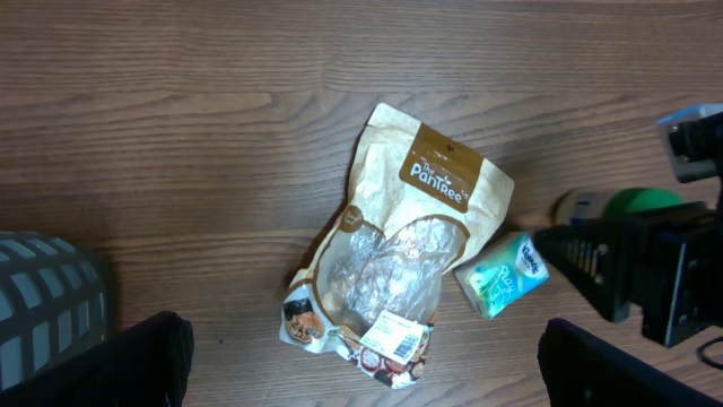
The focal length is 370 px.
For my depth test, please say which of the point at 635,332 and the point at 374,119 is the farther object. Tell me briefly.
The point at 635,332, I'd say.
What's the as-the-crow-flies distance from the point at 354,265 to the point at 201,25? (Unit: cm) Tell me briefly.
Roughly 24.5 centimeters.
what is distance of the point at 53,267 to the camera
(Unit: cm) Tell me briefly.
Depth: 23.5 centimeters.
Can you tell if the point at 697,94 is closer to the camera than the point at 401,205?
nope
